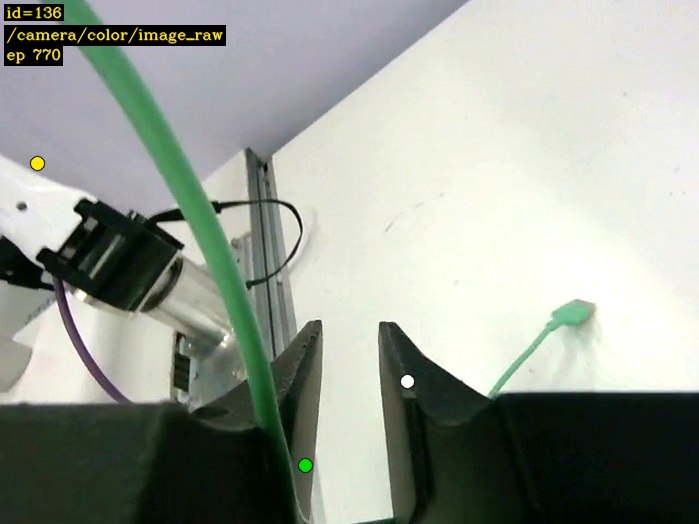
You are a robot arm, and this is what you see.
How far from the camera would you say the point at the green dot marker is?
0.097 m
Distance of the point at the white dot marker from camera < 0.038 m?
no
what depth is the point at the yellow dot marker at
0.586 m
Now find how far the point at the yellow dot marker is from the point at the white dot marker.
0.688 m
